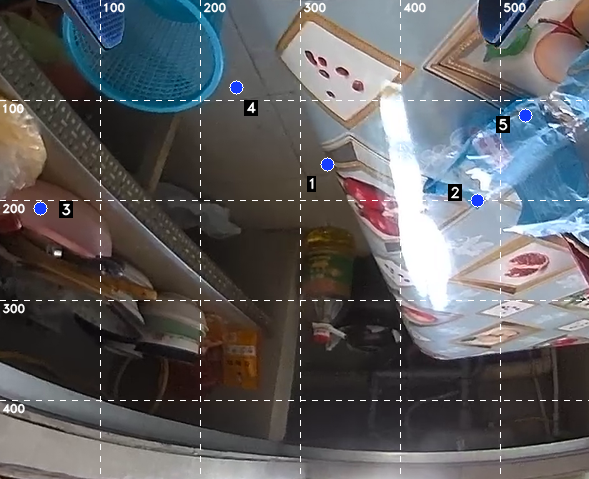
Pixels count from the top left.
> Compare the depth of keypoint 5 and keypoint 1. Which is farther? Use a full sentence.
For keypoint 5 versus keypoint 1, the deeper object is keypoint 1.
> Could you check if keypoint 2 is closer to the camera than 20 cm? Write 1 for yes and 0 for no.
0
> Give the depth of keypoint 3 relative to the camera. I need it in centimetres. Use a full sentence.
Keypoint 3 sits 56.7 cm from the camera.
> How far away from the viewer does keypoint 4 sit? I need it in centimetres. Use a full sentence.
The distance between the lens and keypoint 4 is 87.3 cm.
